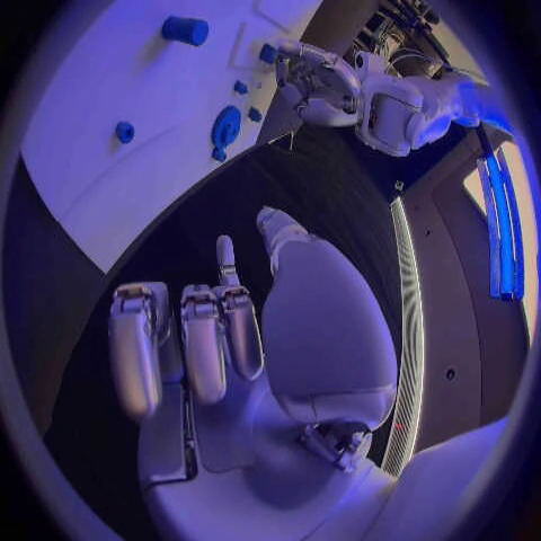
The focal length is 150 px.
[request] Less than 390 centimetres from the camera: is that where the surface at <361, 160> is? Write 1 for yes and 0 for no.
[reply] 1
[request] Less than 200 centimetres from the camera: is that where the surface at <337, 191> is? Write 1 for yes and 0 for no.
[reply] 1
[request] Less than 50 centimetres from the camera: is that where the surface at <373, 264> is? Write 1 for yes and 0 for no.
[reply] 0
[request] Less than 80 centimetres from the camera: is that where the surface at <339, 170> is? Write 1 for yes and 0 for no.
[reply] 0
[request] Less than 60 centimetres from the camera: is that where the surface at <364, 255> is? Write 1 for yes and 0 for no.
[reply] 0
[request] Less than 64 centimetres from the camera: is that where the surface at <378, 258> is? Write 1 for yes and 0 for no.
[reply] 0
